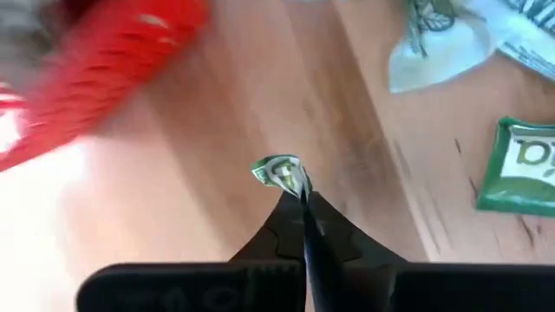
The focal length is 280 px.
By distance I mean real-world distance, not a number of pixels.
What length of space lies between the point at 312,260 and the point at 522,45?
9.7 cm

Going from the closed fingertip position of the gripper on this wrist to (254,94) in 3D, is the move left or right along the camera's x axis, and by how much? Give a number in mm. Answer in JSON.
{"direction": "left", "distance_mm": 21}

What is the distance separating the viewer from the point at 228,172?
4.95 inches

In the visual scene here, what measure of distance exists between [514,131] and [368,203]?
57mm

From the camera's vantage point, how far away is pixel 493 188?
104 millimetres

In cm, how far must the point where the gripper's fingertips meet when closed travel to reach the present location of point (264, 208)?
2.4

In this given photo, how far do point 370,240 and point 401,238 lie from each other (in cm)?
5.7

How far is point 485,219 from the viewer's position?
11.0 centimetres

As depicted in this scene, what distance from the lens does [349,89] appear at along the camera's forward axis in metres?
0.110

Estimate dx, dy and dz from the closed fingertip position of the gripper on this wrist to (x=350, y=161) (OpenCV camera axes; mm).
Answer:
(19, -18, 5)

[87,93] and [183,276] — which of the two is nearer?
[183,276]

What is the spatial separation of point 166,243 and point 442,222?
0.126 m

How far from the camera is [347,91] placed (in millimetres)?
110

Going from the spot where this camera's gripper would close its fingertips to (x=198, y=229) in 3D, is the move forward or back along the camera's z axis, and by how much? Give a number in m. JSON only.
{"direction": "forward", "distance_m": 0.025}

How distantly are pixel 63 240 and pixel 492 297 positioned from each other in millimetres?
186

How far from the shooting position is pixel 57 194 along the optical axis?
145 mm

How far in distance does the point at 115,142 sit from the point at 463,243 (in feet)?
0.524

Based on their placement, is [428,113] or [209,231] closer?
[428,113]

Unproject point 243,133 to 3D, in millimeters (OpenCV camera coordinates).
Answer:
(-16, -11, 121)

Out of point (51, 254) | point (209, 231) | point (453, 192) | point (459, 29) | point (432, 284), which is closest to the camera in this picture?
point (432, 284)

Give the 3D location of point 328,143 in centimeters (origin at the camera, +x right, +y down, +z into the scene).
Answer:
(2.0, -0.6, 11.5)

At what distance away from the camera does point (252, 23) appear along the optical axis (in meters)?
0.112

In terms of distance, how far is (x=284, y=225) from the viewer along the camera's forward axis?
78mm

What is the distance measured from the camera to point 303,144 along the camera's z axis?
0.385 ft

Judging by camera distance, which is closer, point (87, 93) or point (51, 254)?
point (87, 93)

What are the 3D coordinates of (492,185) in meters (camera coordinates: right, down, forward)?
(0.079, 0.010, 0.104)

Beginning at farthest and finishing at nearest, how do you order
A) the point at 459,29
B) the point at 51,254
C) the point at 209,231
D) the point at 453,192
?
the point at 51,254 > the point at 209,231 > the point at 453,192 > the point at 459,29
